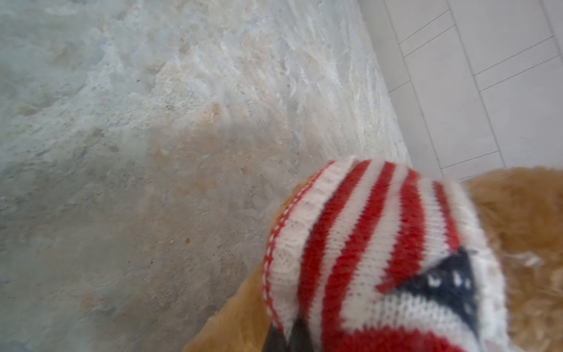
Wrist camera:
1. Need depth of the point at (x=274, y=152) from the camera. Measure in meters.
Roughly 0.291 m.
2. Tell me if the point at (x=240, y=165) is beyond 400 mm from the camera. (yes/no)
No.
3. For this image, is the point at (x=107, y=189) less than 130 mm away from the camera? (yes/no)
No.
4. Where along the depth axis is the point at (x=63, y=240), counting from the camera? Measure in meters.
Roughly 0.146 m.
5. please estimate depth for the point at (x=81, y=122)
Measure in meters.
Roughly 0.171 m.
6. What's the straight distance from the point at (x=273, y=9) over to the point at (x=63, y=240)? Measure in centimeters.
Roughly 36.9 cm.
